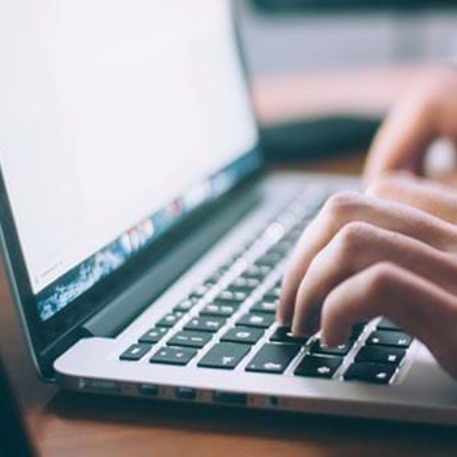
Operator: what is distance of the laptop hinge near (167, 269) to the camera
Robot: around 0.675 metres
